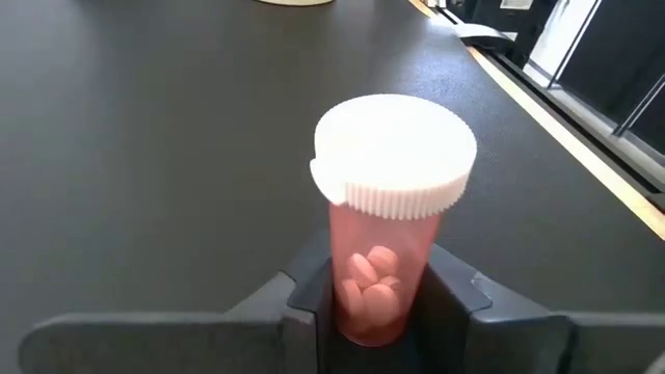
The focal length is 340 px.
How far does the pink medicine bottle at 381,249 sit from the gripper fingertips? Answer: 2.0 inches
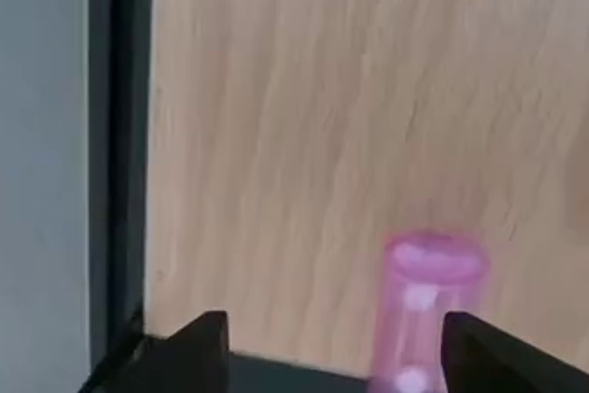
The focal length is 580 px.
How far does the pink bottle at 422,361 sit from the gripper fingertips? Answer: 1.5 inches
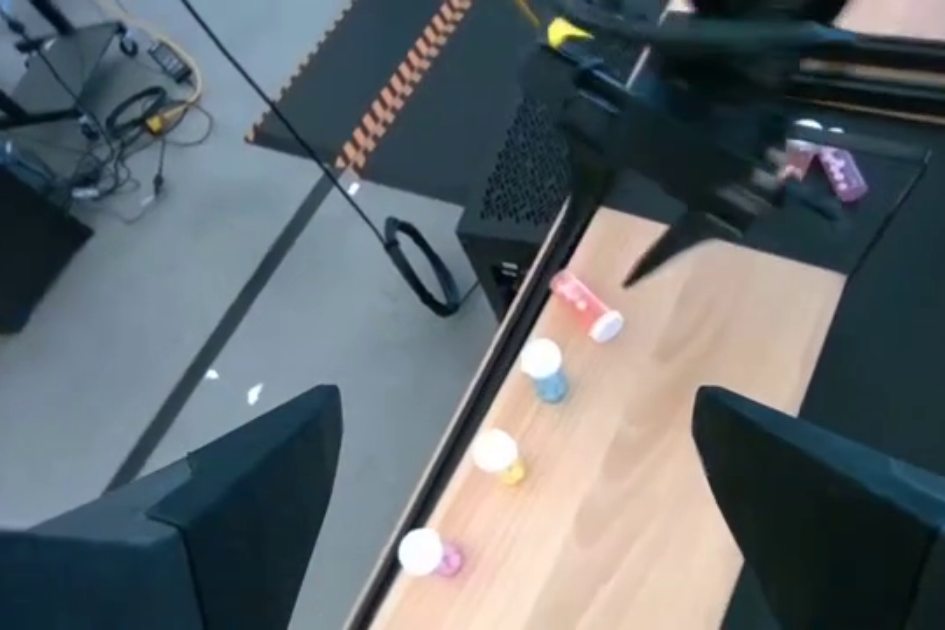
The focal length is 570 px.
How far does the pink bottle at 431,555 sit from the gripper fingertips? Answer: 10.5 inches
